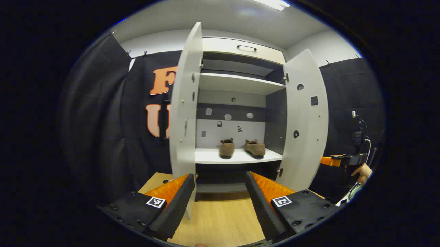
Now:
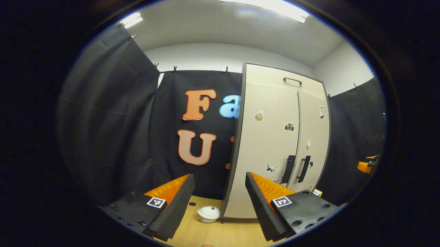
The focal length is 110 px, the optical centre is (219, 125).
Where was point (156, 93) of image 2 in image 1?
[127, 76]
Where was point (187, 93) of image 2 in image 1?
[154, 71]
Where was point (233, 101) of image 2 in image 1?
hidden
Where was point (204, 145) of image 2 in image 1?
[170, 116]
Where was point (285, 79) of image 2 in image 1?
[238, 46]
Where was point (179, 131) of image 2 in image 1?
[147, 106]
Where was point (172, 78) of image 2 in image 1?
[142, 61]
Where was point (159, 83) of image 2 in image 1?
[130, 67]
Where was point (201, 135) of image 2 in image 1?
[167, 107]
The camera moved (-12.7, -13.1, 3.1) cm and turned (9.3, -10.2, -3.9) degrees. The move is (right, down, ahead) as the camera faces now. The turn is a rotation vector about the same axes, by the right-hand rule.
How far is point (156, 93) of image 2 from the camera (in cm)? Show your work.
Same point in image 1: (127, 76)
Lens distortion: too large to triangulate
Estimated depth ≈ 90.8 cm
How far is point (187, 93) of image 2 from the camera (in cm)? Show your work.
Same point in image 1: (154, 71)
Lens distortion: too large to triangulate
Estimated depth ≈ 92.1 cm
